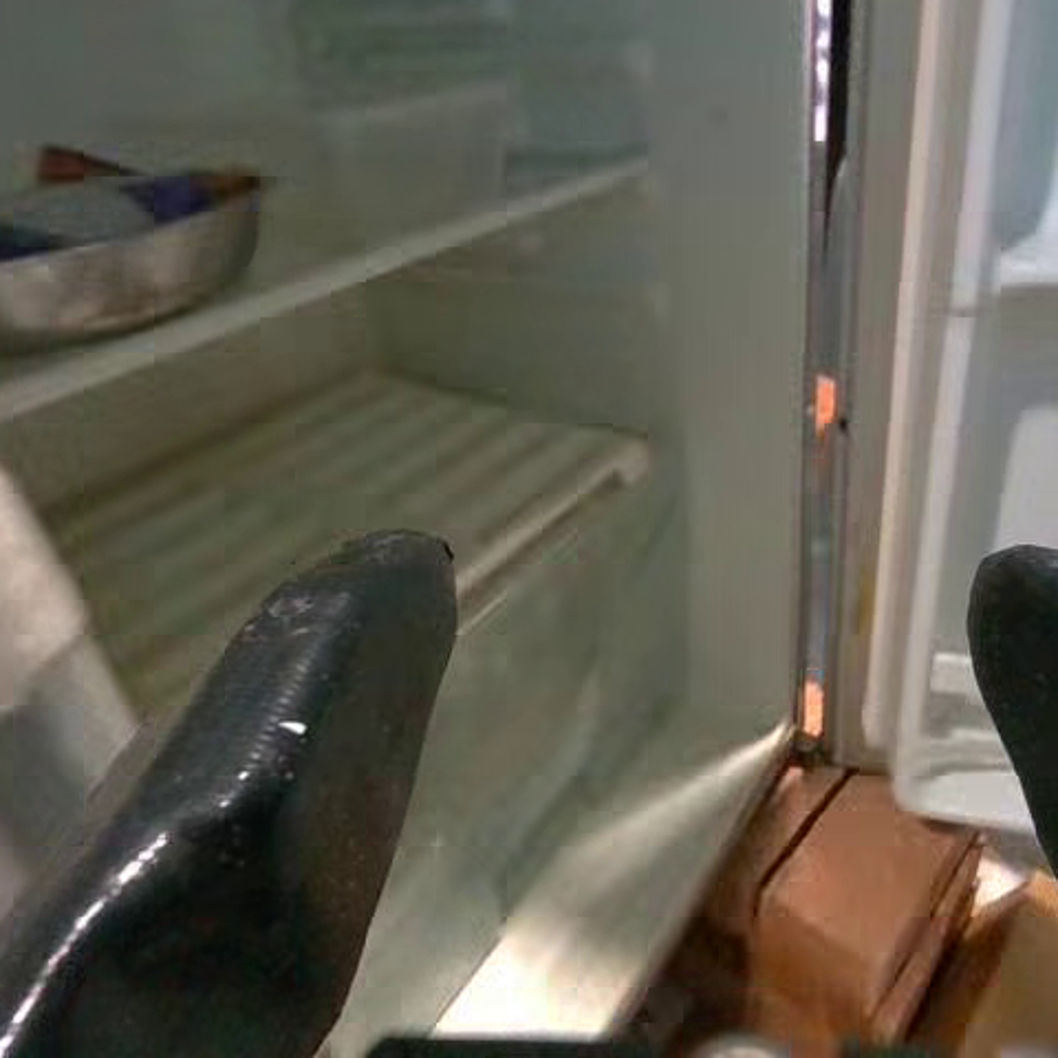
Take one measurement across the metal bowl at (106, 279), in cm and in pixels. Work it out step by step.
Physical size ≈ 2.8 cm
Edge pixels: (97, 242), (120, 332)
Size in pixels = √((120 - 97)² + (332 - 242)²) = 93 px
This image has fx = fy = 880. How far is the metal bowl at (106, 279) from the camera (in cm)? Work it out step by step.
Depth = focal length · physical size / size in pixels = 880 · 2.8 / 93 = 26.5 cm
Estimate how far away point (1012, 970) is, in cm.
72.6
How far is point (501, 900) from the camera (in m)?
0.532
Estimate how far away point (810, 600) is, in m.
0.629
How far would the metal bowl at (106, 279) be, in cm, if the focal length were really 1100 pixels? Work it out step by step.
Depth = focal length · physical size / size in pixels = 1100 · 2.8 / 93 = 33.1 cm
